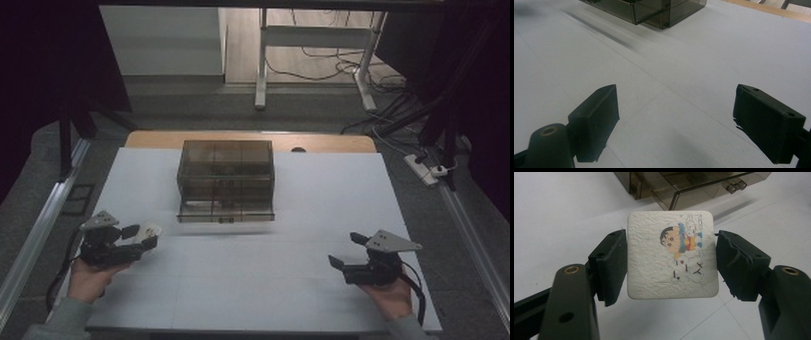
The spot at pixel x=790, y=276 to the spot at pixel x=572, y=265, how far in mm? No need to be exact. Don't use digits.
One hundred one millimetres

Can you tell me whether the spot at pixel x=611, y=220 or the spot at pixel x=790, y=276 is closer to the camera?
The spot at pixel x=790, y=276

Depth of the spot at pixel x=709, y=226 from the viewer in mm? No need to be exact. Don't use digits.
One hundred eleven millimetres

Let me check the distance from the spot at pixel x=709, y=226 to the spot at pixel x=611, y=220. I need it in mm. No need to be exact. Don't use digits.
One hundred thirty-five millimetres

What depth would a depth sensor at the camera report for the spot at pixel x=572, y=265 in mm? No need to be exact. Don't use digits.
Seventy-seven millimetres

